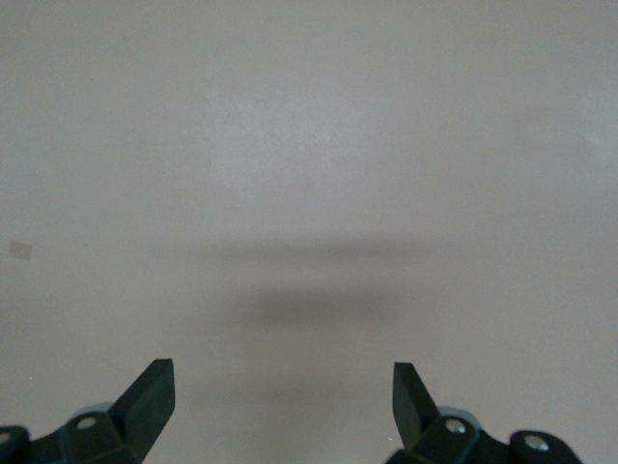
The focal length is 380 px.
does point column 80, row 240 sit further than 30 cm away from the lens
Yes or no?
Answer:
yes
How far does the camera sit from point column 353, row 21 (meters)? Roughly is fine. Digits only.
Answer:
0.51
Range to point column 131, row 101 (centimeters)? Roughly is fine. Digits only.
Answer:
51
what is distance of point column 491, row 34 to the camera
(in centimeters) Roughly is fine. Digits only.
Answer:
52
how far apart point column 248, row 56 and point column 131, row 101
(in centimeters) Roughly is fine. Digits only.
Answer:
17
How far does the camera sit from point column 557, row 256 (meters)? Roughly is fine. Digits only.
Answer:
0.57
